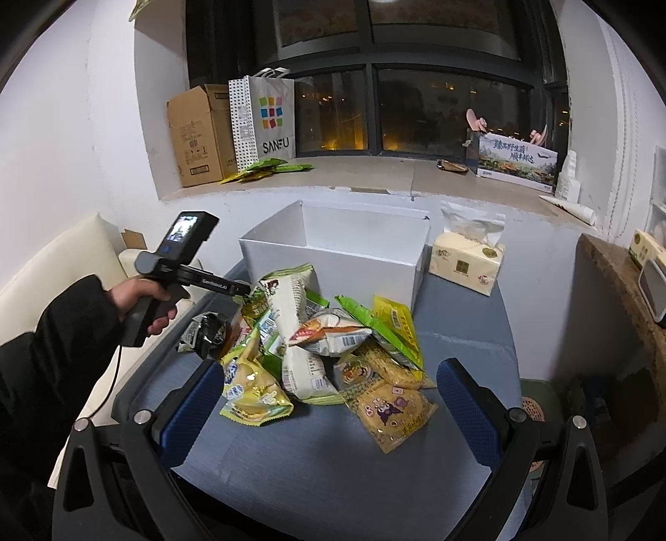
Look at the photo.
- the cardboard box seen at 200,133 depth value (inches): 27.9
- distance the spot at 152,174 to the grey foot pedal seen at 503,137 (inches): not in the image
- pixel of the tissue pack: 466,262
